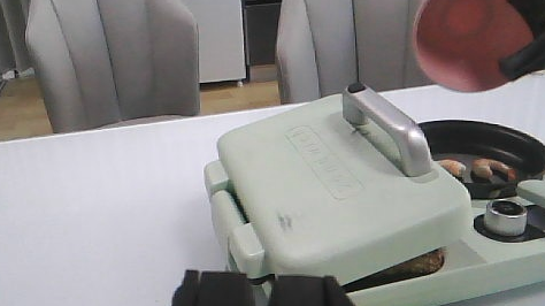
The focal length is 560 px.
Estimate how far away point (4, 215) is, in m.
0.682
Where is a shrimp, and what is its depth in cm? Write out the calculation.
Position in the image: (484, 167)
Edge pixels: (471, 167), (514, 171)
Size in pixels = sqrt((514 - 471)**2 + (171 - 167)**2) = 43 px
True size ~ 4.4 cm
Distance from the camera = focal length * true size / size in pixels = 560 * 4.4 / 43 = 57.3 cm
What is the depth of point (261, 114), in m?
0.951
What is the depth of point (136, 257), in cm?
59.4
